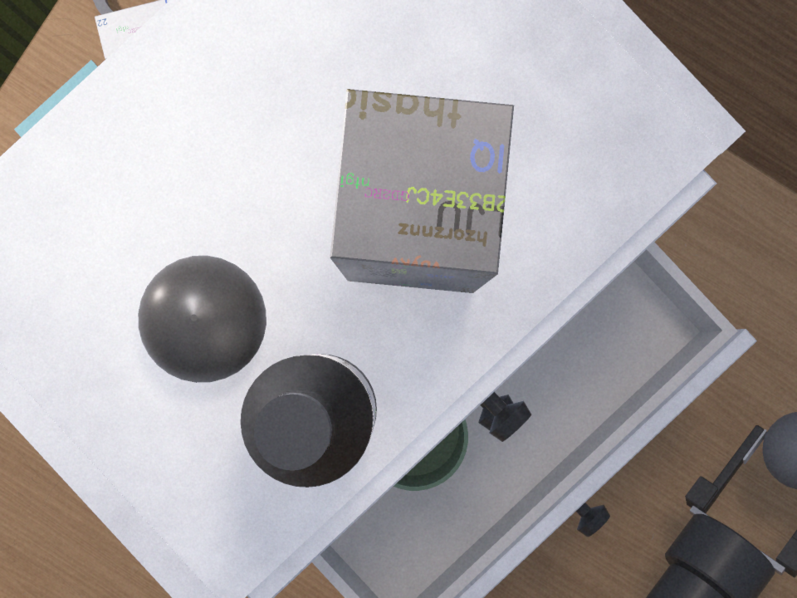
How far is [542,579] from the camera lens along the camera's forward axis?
58.33 inches

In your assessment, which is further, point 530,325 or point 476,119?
point 530,325

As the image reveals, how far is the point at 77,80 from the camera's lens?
1.496 m

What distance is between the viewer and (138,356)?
32.94 inches

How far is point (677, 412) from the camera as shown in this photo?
110.9cm

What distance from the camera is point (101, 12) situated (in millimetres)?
1476

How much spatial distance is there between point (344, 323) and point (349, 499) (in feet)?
0.326

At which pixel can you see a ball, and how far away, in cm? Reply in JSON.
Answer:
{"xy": [202, 319], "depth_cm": 77.1}

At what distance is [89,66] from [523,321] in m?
0.792

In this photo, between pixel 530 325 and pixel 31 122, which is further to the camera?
pixel 31 122

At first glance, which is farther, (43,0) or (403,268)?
(43,0)

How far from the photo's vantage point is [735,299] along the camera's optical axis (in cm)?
149.0

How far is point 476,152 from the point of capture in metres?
0.623

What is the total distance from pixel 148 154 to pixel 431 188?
266 millimetres

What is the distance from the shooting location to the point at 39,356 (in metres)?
0.837

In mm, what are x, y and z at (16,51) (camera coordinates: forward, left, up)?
(2234, 556, 359)

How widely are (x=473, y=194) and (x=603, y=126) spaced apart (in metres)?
0.238

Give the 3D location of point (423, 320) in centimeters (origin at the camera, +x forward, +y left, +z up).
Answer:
(83.7, -1.4, -1.2)

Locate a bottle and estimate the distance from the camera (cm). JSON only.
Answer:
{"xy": [308, 419], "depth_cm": 60.5}
